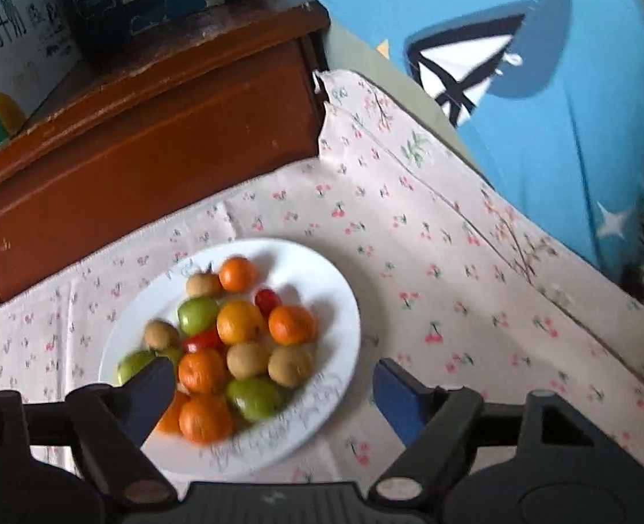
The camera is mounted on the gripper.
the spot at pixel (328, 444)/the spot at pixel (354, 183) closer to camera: The spot at pixel (328, 444)
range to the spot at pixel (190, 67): 33.1cm
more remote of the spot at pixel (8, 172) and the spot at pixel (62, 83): The spot at pixel (62, 83)
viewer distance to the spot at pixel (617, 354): 19.2cm
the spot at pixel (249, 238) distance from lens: 38.8cm
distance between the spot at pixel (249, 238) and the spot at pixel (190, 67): 16.5cm
